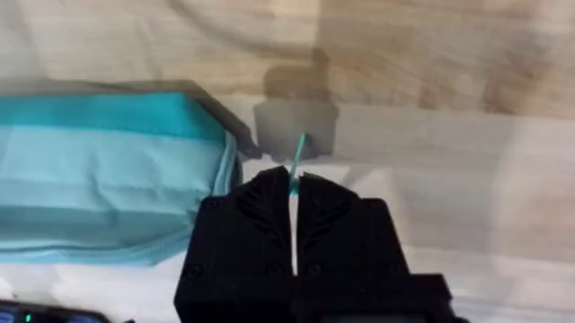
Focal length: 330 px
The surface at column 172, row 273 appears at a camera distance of 36 centimeters.
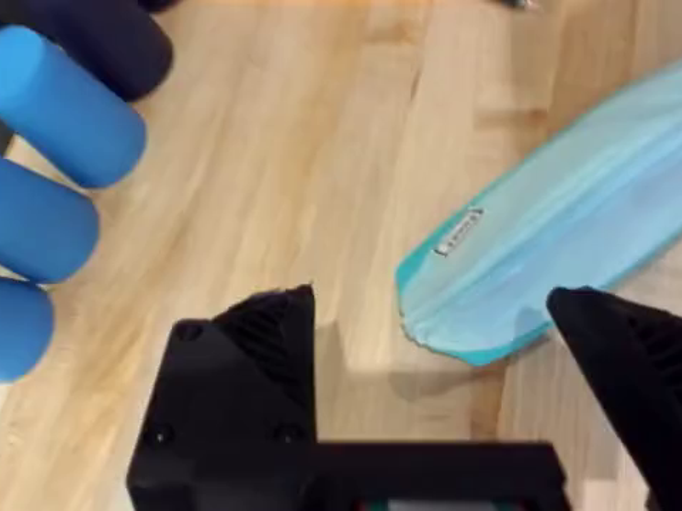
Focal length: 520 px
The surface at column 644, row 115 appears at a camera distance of 25 centimeters.
